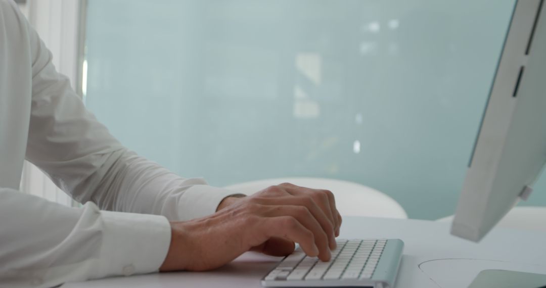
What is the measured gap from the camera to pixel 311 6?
3031 millimetres

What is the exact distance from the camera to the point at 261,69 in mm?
3139

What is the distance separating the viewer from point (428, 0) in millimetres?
2770

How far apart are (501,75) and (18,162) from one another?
2.78 ft

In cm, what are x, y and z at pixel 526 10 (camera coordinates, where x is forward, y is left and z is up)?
(43, -21, 11)

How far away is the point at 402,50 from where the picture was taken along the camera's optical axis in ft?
9.29

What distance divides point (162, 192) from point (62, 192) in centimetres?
273

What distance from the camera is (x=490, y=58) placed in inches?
106

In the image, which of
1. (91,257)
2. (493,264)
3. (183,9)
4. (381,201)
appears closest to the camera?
(91,257)

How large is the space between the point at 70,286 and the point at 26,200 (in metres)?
0.12

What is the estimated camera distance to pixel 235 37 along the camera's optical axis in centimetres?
323

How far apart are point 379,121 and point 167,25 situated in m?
1.51

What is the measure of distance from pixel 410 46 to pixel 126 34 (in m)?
1.83

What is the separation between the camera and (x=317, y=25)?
302cm

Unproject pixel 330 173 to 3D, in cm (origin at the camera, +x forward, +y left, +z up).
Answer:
(301, -34, -17)

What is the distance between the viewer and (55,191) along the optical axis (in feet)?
11.1

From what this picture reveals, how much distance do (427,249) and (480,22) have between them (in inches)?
86.2

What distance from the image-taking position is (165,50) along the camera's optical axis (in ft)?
11.0

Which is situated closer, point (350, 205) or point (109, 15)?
point (350, 205)

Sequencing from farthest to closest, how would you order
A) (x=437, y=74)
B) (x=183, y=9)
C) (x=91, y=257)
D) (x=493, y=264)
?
(x=183, y=9)
(x=437, y=74)
(x=493, y=264)
(x=91, y=257)

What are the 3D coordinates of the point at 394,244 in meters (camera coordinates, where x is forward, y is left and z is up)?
(0.75, -0.18, -0.14)

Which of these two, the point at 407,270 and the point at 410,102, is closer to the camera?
the point at 407,270

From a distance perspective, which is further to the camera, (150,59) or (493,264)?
(150,59)
